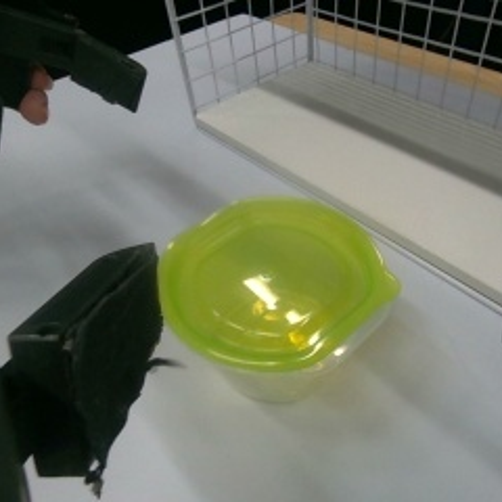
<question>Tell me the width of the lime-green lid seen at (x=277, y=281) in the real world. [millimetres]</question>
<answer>About 100 mm across.</answer>
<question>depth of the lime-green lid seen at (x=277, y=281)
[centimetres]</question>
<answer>21.4 cm from the camera.</answer>
